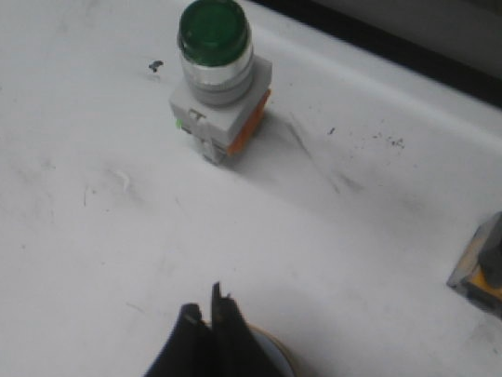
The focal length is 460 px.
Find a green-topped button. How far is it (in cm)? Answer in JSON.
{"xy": [214, 25], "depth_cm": 15.9}
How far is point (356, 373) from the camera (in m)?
0.20
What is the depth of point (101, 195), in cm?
23.3
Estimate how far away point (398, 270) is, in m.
0.21
